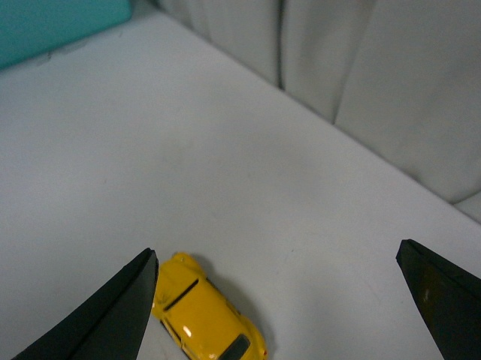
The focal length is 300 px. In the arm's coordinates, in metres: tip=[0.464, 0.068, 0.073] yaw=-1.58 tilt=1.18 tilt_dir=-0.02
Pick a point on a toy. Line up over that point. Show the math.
Toy: pixel (207, 315)
Going straight down, the gripper lands at: (245, 327)
Gap right in the image ≈ -0.025 m
Gap up in the image ≈ 0.005 m
Image right, in the arm's axes = (cos(yaw), sin(yaw)) = (cos(-1.58), sin(-1.58)) = (-0.009, -1.000)
Image up, in the arm's axes = (-sin(yaw), cos(yaw)) = (1.000, -0.009)
Move = gap right * image right + gap up * image up = -0.025 * (-0.009, -1.000) + 0.005 * (1.000, -0.009) = (0.005, 0.025) m
Goal = tip + move = (0.464, 0.068) + (0.005, 0.025) = (0.469, 0.093) m
Distance to move = sqrt(0.005^2 + 0.025^2) = 0.025 m
Lined up before moving (within 0.02 m)? 0.025 >= 0.02, so no
